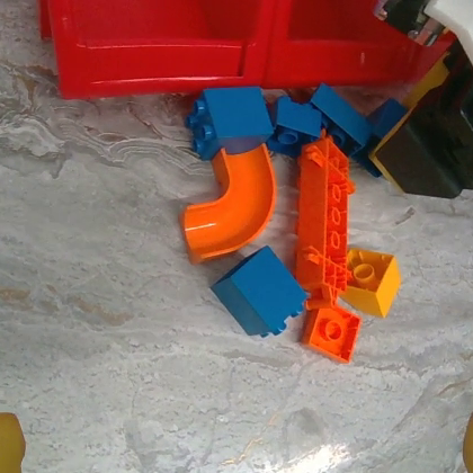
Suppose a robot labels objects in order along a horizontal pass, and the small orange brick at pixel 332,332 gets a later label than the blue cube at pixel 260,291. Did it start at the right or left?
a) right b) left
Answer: b
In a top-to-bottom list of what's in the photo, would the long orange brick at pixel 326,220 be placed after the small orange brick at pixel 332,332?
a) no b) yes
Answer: a
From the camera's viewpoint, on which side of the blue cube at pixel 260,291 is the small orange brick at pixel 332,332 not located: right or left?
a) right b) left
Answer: b
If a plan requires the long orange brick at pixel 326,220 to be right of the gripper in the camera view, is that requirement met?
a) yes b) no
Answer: a
